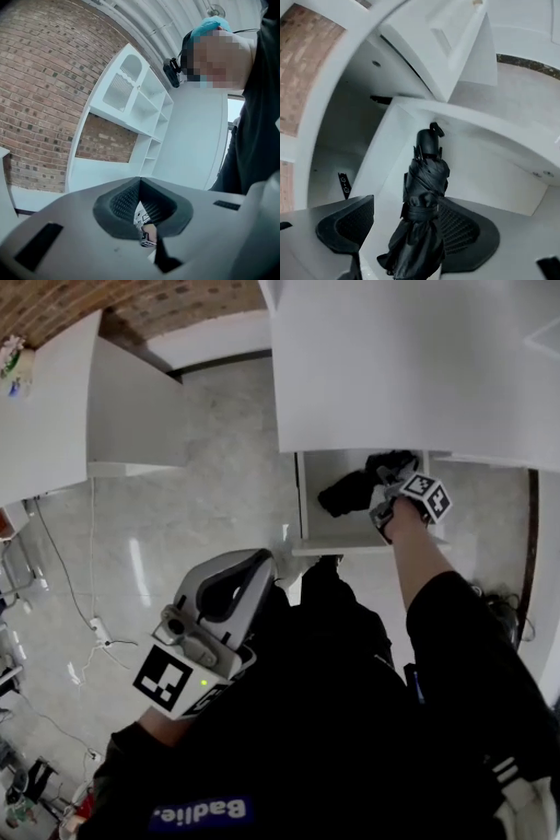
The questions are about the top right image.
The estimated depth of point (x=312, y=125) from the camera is 6 centimetres.
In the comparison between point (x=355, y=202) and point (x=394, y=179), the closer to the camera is point (x=355, y=202).
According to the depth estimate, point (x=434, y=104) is 15 centimetres from the camera.
